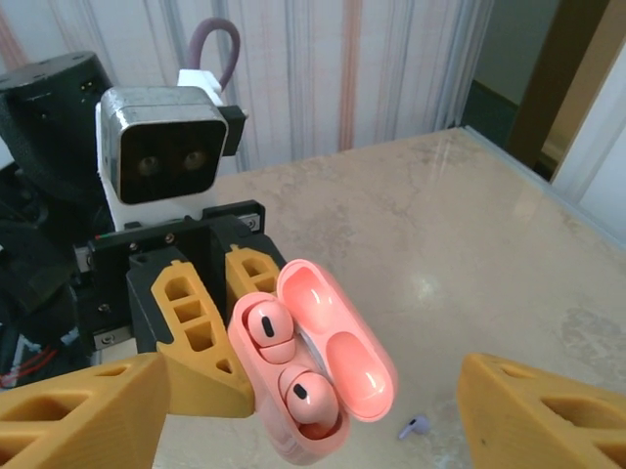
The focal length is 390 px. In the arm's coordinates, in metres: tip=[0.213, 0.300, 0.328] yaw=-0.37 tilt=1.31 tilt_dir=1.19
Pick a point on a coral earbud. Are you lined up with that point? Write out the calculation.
Coral earbud: pixel (311, 403)
Where the gripper would land if lowered vertically: (311, 426)
Gap right in the picture ≈ 0.000 m
Gap up in the picture ≈ 0.005 m
Picture right, in the arm's axes = (cos(yaw), sin(yaw)) = (cos(-0.37), sin(-0.37)) = (0.932, -0.362)
Picture up, in the arm's axes = (-sin(yaw), cos(yaw)) = (0.362, 0.932)
Move = gap right × picture right + gap up × picture up = 0.000 × (0.932, -0.362) + 0.005 × (0.362, 0.932) = (0.002, 0.005) m
Target = tip + move = (0.213, 0.300) + (0.002, 0.005) = (0.215, 0.305) m
Distance to move = √(0.002² + 0.005²) = 0.005 m
Lined up (within 0.02 m)? 0.005 < 0.02, so yes
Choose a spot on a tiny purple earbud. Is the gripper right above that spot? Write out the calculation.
Tiny purple earbud: pixel (421, 424)
Where the gripper would land if lowered vertically: (311, 426)
Gap right in the picture ≈ 0.109 m
Gap up in the picture ≈ 0.109 m
Picture right, in the arm's axes = (cos(yaw), sin(yaw)) = (cos(-0.37), sin(-0.37)) = (0.932, -0.362)
Picture up, in the arm's axes = (-sin(yaw), cos(yaw)) = (0.362, 0.932)
Move = gap right × picture right + gap up × picture up = 0.109 × (0.932, -0.362) + 0.109 × (0.362, 0.932) = (0.141, 0.062) m
Target = tip + move = (0.213, 0.300) + (0.141, 0.062) = (0.354, 0.362) m
Distance to move = √(0.141² + 0.062²) = 0.154 m
Lined up (within 0.02 m)? 0.154 ≥ 0.02, so no
